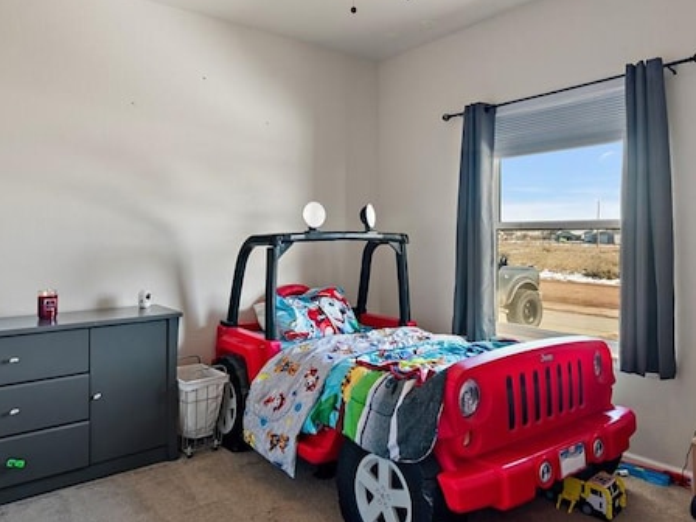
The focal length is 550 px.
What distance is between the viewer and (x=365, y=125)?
4.44m

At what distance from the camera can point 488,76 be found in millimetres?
3592

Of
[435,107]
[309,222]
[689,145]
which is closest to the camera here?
[689,145]

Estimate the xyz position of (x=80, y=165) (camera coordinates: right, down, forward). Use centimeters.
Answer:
(-153, -55, 316)

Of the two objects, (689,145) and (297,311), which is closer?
(689,145)

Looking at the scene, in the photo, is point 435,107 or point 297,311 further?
point 435,107

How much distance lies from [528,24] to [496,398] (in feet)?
7.96

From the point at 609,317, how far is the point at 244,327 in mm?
2234

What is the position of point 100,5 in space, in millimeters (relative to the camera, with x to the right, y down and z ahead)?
(-1442, -1490, 3175)

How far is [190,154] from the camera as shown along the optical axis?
357 centimetres

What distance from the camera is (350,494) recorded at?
229cm

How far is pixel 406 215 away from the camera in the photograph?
424cm

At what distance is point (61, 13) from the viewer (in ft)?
10.0

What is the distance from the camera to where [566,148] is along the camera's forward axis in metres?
3.23

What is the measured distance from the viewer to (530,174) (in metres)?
3.51

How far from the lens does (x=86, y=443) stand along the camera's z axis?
110 inches

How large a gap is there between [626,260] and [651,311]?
28 cm

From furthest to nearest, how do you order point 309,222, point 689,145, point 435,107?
1. point 435,107
2. point 309,222
3. point 689,145

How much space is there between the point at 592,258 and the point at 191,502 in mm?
2502

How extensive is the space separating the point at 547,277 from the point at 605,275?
1.26ft

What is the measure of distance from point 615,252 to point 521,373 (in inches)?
52.5

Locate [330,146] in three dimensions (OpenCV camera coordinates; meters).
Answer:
(-0.14, -0.89, 4.24)
